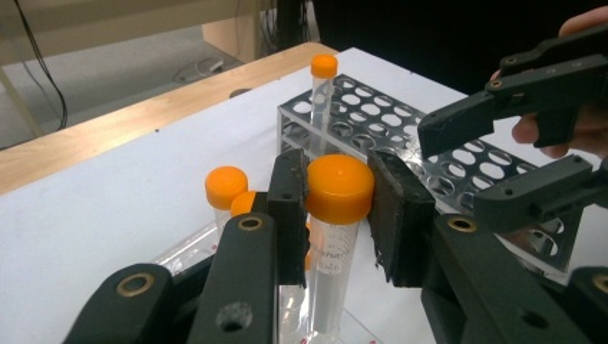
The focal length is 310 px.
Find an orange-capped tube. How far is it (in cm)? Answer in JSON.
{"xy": [340, 177], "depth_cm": 8.9}
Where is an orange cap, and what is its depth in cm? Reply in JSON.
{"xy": [227, 178], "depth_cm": 15.3}
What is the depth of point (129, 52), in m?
2.051
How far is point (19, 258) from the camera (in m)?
0.239
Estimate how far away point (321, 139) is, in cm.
28.0
